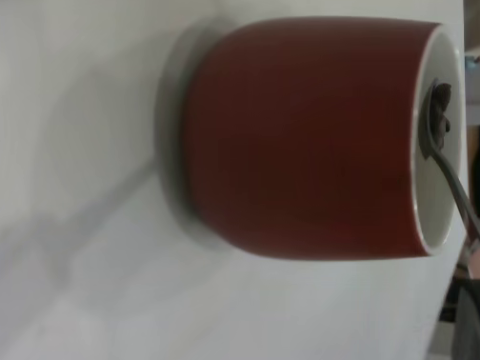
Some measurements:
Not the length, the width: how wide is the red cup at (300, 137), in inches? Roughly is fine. About 5 inches, judging by the image.
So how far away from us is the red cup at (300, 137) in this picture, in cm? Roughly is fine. I'd say 18 centimeters.
